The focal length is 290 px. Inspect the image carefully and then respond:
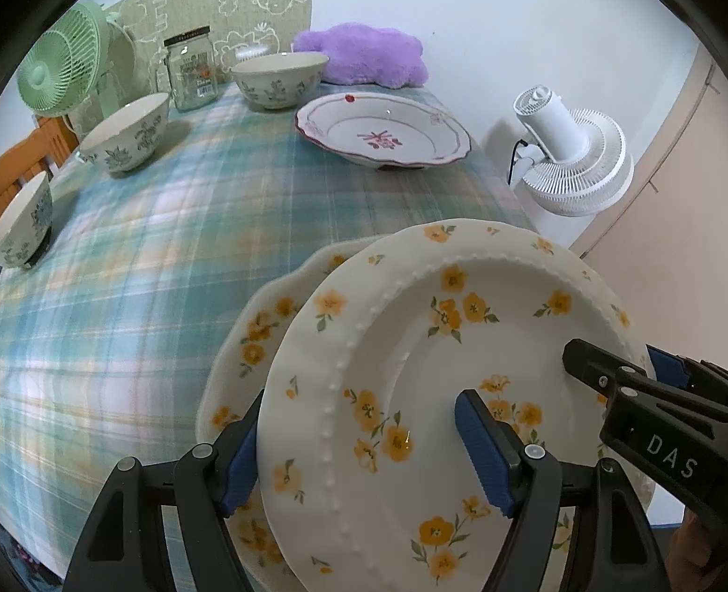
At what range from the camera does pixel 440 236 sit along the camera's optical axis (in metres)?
0.130

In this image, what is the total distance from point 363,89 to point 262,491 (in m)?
0.494

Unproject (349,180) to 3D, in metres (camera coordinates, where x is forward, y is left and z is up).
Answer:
(0.235, 0.012, 0.100)

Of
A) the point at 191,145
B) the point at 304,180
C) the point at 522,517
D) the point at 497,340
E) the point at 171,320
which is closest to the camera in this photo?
the point at 522,517

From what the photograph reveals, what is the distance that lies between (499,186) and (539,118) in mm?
284

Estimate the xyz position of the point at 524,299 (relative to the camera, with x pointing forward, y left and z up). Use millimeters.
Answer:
(132, -83, -1)

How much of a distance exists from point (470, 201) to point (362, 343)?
20.0 centimetres

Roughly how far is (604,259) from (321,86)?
1081 millimetres

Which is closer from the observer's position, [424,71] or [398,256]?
[398,256]

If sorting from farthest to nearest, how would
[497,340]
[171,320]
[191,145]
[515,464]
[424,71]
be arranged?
[424,71], [191,145], [171,320], [497,340], [515,464]

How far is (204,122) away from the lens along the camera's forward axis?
29.2 centimetres

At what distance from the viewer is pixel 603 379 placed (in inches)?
3.64

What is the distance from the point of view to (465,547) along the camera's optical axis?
0.086 m

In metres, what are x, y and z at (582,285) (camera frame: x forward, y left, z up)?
(0.123, -0.118, 0.008)

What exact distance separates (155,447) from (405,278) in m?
0.162

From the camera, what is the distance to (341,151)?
20.7cm

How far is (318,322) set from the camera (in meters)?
0.103

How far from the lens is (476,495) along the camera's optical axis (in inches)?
3.99

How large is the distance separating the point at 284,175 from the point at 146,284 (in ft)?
0.481

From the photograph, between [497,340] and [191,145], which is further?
[191,145]

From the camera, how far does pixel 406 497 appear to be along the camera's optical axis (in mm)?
97

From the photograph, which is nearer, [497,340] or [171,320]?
[497,340]

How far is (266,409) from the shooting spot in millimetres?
88
